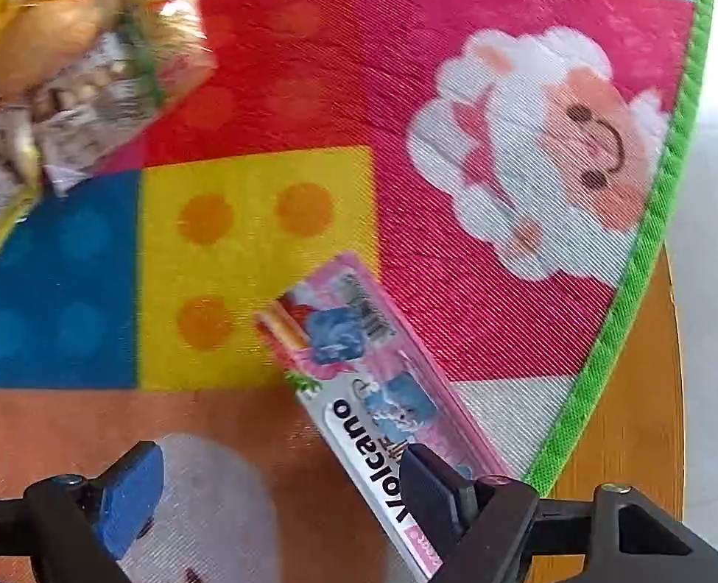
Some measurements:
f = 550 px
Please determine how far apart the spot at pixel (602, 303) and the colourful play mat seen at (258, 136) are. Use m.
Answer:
0.16 m
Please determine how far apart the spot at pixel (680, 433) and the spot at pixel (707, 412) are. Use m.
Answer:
0.65 m
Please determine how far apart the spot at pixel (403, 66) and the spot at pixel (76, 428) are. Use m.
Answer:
0.21 m
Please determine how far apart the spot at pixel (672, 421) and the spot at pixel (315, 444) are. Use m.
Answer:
0.15 m
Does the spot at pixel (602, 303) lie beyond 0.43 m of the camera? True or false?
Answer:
false
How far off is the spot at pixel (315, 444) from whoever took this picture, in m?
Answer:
0.20 m
